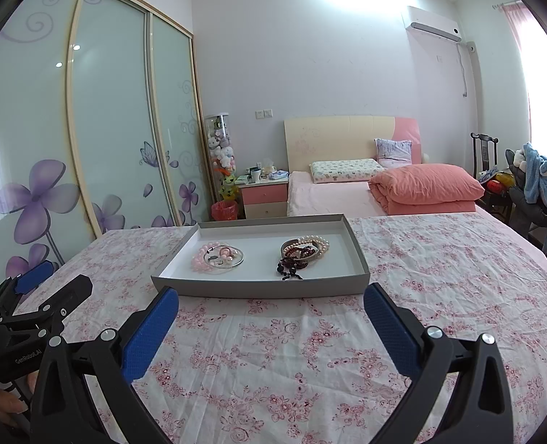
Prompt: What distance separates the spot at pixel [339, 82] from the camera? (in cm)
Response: 191.0 cm

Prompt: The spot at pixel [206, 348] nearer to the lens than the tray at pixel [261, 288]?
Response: yes

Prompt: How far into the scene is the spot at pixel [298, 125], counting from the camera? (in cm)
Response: 208.9 cm

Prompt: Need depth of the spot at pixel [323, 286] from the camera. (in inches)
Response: 10.9 in

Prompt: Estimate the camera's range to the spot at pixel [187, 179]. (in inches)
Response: 75.8 in

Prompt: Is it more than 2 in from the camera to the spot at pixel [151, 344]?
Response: yes

